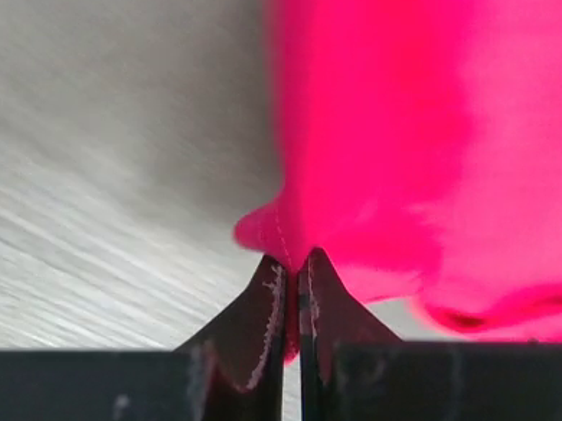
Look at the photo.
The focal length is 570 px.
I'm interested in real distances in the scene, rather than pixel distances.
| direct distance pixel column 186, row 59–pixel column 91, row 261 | 2.9 inches |
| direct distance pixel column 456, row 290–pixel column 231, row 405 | 8.2 inches |
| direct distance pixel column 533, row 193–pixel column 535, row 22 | 2.8 inches |
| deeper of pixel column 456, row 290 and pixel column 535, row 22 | Pixel column 456, row 290 |
